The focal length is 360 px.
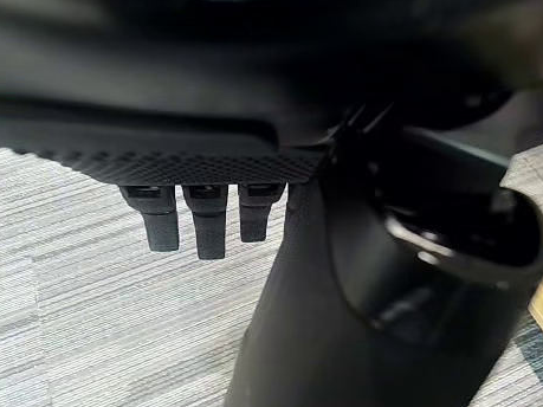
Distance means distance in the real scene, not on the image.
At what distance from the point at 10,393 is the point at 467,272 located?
67.1 centimetres

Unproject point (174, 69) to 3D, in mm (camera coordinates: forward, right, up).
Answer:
(51, -14, 19)

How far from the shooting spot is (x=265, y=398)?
0.075 m

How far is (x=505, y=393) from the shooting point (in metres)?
0.522

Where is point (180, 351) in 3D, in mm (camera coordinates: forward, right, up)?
(526, -138, -225)

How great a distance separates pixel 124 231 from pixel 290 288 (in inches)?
22.64

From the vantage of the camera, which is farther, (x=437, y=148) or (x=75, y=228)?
(x=75, y=228)

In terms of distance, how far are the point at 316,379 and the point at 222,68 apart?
0.054 meters

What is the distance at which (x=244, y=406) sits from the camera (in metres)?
0.084

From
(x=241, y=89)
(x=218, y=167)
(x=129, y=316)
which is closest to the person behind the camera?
(x=241, y=89)

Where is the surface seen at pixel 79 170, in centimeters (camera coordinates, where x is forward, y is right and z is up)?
(7.9, -4.3, 0.7)

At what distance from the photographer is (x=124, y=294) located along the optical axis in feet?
1.816

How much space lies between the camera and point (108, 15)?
0.044m

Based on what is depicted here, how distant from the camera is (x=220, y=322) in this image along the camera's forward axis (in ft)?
1.772

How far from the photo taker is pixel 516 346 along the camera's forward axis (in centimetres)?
54.5

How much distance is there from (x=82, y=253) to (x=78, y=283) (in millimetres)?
48

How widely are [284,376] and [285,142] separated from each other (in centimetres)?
4.5

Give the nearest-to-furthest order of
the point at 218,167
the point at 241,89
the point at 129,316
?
the point at 241,89 < the point at 218,167 < the point at 129,316

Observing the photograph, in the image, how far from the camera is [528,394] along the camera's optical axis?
0.522m

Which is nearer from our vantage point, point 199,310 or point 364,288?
point 364,288

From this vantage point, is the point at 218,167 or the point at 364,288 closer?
the point at 364,288

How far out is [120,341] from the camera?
1.736 ft

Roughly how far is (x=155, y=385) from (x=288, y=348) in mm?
532
